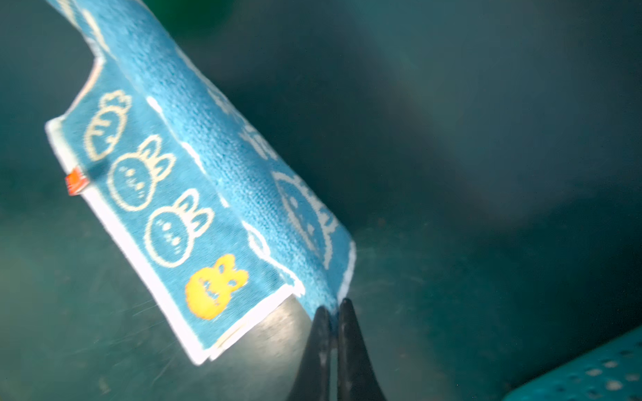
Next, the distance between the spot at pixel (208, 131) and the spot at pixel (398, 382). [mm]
210
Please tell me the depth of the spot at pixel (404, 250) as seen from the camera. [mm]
180
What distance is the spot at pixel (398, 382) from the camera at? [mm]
187
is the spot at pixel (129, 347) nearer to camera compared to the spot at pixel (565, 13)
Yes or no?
no
